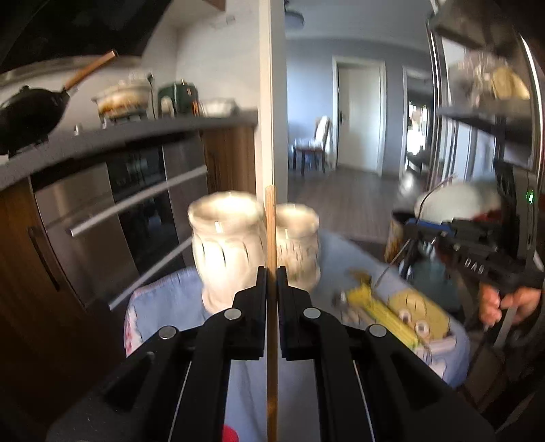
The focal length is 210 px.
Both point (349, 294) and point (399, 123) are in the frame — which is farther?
point (399, 123)

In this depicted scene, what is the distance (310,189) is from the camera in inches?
96.66

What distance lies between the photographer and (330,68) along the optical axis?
2.730 m

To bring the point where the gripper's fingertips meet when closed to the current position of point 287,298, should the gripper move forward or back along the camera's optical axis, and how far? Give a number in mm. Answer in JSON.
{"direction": "back", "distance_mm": 36}

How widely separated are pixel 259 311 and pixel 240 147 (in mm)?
974

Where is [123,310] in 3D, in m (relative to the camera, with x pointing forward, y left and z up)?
(0.408, 0.377, -0.226)

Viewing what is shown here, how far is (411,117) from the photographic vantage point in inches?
119.20

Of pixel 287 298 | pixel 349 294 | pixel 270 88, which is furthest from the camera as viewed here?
pixel 270 88

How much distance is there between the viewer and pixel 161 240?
1.914 ft

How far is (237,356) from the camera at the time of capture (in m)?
0.066

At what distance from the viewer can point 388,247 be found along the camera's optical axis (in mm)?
1141

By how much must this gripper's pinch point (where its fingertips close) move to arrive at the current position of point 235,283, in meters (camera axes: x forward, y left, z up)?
(0.087, 0.037, -0.030)

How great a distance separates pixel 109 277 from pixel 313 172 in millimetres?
3154

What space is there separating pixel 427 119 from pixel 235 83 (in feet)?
13.347

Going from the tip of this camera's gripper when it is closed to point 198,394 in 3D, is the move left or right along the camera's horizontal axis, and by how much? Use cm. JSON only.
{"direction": "left", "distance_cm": 2.0}

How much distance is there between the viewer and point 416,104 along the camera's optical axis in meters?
2.785

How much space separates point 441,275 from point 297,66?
3700 millimetres

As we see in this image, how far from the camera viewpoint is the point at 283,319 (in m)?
0.081

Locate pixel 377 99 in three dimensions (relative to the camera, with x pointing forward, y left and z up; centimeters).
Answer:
(281.7, -186.8, 214.1)

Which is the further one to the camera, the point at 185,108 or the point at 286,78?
the point at 286,78

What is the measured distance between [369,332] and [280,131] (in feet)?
3.991

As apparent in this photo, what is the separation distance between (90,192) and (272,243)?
45.8 centimetres

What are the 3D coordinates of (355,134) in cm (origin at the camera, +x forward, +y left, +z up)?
(328.2, -152.0, 157.1)

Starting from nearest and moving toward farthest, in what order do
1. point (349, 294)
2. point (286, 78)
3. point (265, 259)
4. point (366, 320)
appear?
point (265, 259)
point (366, 320)
point (349, 294)
point (286, 78)

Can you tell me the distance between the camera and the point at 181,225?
66.1 cm

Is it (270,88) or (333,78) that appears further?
(333,78)

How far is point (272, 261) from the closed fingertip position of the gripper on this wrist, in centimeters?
1.5
